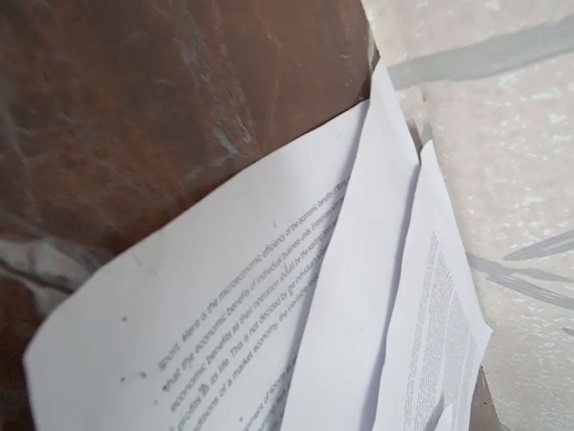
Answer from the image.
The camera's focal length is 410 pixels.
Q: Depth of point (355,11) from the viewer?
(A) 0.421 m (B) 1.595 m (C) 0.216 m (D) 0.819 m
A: C
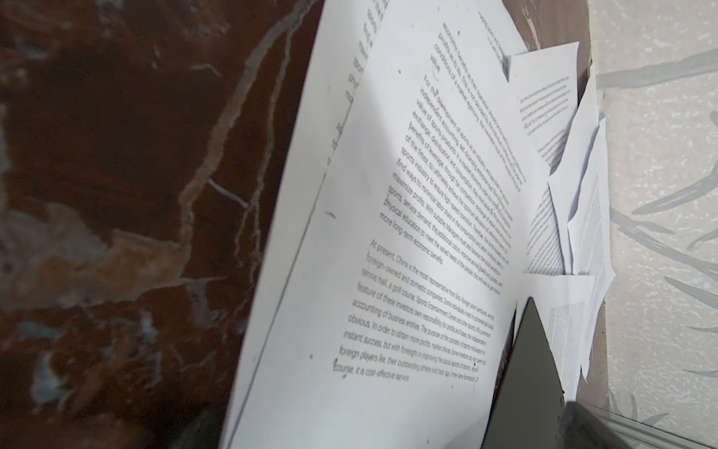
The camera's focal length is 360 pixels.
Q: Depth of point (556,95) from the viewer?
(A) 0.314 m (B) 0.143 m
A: A
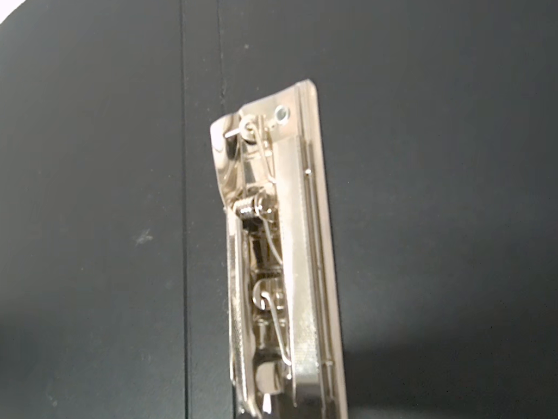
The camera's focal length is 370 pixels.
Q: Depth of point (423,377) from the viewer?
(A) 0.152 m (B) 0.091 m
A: B
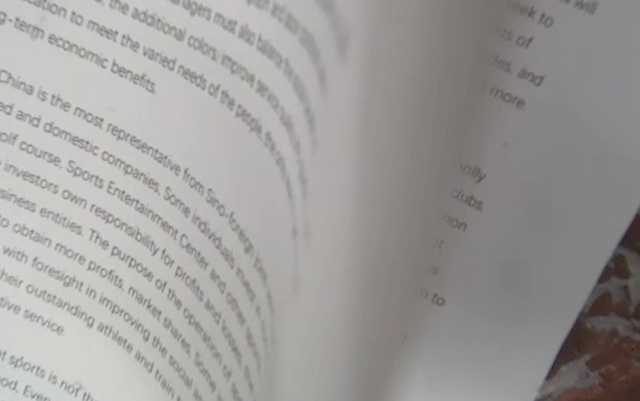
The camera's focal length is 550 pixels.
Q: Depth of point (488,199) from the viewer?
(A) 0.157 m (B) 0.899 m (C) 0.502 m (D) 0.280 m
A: A
